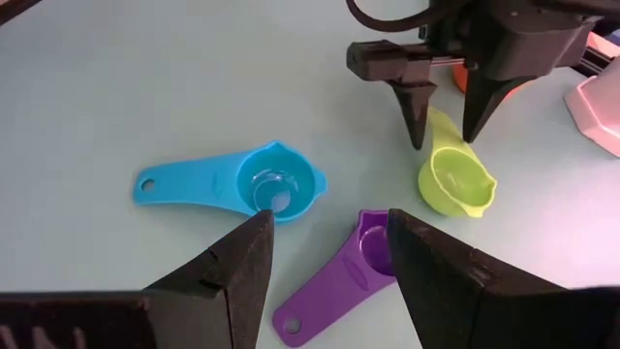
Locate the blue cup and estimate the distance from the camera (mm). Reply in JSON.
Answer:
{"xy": [276, 184], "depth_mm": 253}

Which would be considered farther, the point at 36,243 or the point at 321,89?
the point at 321,89

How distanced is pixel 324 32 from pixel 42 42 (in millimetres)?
269

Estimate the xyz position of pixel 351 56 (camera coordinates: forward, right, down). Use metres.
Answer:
(0.248, 0.033, -0.094)

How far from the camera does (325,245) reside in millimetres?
254

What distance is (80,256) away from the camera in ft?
0.673

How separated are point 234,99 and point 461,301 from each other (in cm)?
26.5

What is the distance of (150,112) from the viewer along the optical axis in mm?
261

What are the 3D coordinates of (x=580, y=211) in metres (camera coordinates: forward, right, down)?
(0.360, 0.313, 0.041)

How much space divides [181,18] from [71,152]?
171mm

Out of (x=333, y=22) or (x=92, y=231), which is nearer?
(x=92, y=231)

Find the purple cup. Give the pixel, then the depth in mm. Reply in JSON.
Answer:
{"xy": [373, 243], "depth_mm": 257}

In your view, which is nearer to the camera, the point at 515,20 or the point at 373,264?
the point at 515,20

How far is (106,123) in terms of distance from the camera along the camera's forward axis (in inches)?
9.69

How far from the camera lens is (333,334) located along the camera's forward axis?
0.227 m

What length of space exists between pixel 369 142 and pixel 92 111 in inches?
9.50

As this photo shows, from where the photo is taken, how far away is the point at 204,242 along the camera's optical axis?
0.229 metres

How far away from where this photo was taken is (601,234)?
354 mm

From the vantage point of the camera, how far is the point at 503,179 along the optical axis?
1.135 ft
